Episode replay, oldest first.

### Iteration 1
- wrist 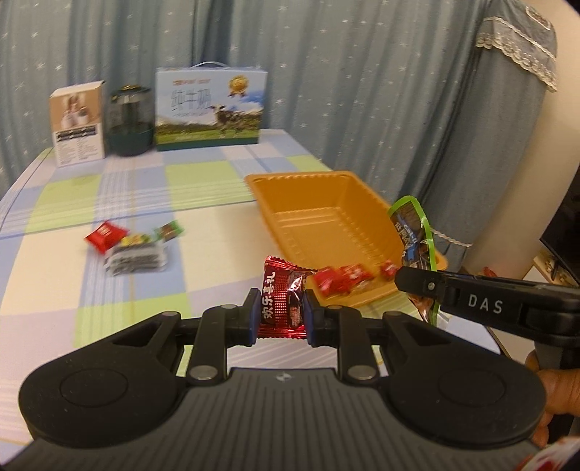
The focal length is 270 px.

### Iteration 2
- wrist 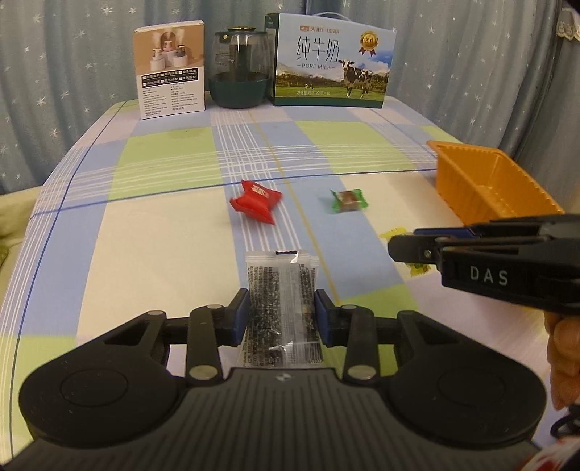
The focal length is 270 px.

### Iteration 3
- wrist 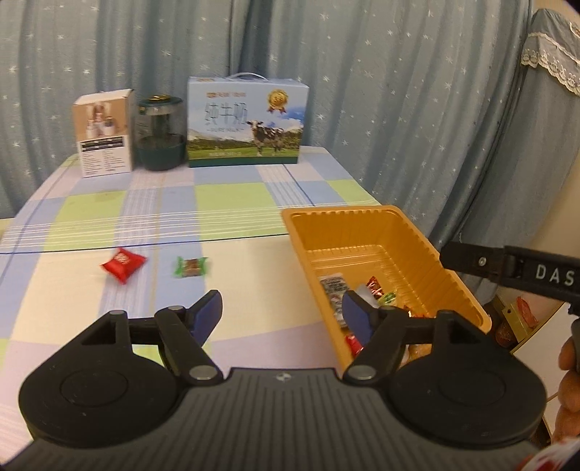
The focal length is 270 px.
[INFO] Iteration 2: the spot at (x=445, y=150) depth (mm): 327
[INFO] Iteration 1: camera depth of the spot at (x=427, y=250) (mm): 185
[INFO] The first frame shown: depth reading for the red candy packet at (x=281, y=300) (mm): 147
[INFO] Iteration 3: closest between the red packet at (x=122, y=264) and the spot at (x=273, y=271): red packet at (x=122, y=264)
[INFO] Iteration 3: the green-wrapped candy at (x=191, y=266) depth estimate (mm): 356
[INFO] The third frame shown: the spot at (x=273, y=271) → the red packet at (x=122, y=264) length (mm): 215
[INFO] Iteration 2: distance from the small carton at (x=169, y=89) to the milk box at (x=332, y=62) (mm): 336
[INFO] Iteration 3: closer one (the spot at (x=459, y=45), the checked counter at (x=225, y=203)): checked counter at (x=225, y=203)
